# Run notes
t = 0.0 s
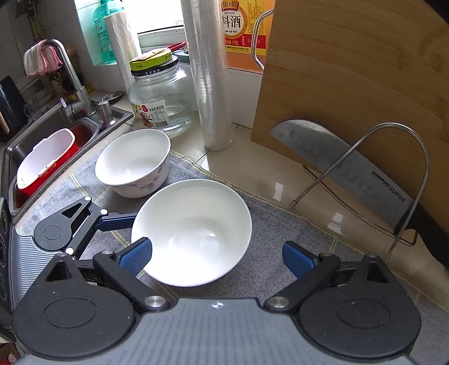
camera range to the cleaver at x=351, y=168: 17 cm.
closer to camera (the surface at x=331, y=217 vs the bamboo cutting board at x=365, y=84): The bamboo cutting board at x=365, y=84.
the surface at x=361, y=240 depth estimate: 20 cm.
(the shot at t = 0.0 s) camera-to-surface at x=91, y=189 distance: 30 cm.
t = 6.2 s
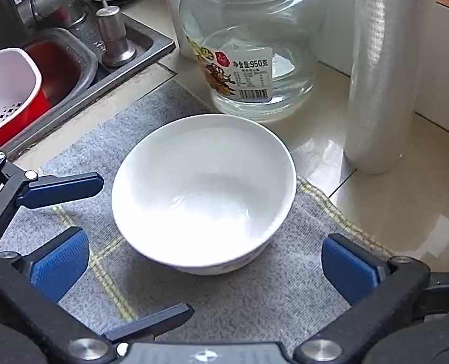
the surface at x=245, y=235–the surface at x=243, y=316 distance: 6 cm.
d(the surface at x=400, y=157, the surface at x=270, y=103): 11 cm.
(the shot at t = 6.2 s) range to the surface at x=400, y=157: 29 cm.
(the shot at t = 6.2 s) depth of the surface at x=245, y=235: 26 cm.
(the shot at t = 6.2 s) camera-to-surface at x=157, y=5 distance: 49 cm.
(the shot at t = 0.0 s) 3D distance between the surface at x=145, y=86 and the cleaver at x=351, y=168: 31 cm.
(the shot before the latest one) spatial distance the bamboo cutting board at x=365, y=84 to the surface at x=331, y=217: 16 cm.
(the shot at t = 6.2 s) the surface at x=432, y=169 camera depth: 28 cm.
